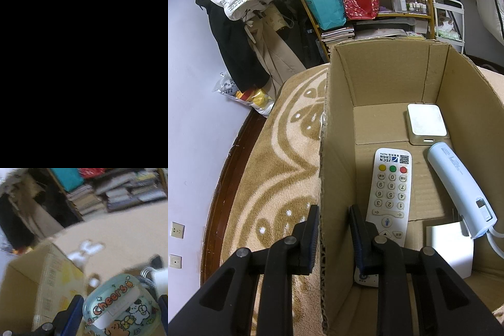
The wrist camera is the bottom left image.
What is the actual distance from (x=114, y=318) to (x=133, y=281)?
3.1 centimetres

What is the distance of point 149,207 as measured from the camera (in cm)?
34.8

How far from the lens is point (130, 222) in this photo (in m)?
0.344

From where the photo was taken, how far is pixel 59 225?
3.660 ft

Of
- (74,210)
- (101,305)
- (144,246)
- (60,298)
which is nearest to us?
(101,305)

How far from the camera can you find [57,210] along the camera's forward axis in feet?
3.749

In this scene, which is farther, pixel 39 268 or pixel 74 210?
pixel 74 210

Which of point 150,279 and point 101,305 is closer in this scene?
point 101,305

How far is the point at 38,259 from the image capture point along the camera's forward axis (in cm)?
28.4

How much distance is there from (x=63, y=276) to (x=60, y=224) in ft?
3.032

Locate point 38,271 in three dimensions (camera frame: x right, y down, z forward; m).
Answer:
(-0.104, 0.041, 0.317)

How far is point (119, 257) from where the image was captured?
0.288 metres

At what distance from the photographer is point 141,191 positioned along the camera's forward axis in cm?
91.8

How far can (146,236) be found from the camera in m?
0.287

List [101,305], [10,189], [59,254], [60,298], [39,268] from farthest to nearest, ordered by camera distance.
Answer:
[10,189] → [39,268] → [59,254] → [60,298] → [101,305]

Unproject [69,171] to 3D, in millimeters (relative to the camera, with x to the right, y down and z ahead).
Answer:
(-122, -507, 837)

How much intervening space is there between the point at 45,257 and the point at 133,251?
0.563ft

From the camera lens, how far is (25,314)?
0.295 metres

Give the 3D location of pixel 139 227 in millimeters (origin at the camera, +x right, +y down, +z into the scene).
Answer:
(125, -58, 316)

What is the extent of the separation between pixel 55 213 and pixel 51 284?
0.991 meters

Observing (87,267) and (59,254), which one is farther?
(87,267)

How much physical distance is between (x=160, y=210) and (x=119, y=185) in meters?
0.701

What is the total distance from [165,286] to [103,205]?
3.033ft
